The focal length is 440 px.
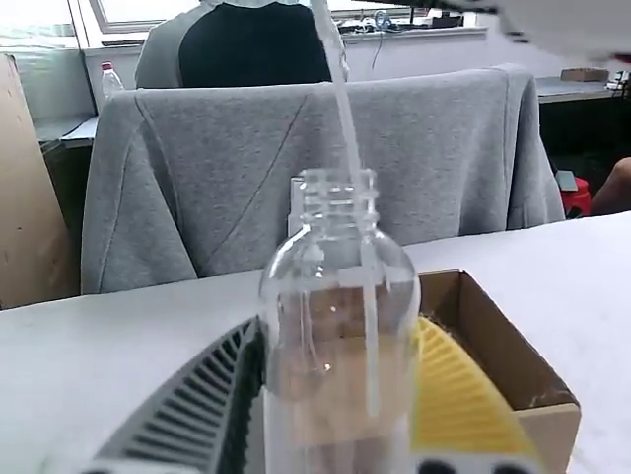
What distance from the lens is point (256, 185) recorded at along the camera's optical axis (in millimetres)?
467

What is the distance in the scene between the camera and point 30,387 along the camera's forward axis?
1.191 feet

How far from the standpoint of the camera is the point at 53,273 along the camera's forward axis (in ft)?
3.684

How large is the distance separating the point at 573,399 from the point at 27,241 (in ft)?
3.711

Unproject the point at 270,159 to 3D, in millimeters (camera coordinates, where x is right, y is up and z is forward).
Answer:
(-48, 80, 456)

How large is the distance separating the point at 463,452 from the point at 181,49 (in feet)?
2.704

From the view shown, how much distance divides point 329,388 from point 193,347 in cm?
30.9

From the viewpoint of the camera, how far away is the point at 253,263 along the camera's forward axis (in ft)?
1.661

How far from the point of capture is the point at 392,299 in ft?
0.358

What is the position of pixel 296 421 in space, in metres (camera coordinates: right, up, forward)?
(-0.005, -0.048, 0.115)

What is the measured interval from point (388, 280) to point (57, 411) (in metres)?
0.333

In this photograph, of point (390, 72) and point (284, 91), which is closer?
point (284, 91)

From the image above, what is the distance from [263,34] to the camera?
2.532 feet

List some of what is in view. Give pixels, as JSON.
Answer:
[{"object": "upright clear bottle", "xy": [335, 327]}, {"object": "grey chair", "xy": [297, 168]}]

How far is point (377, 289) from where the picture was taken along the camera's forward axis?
0.353 ft

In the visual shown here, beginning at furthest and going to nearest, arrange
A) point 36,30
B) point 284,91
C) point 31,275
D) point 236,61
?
point 36,30
point 31,275
point 236,61
point 284,91

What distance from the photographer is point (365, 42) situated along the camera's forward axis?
1977mm

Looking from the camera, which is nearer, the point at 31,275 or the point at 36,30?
the point at 31,275
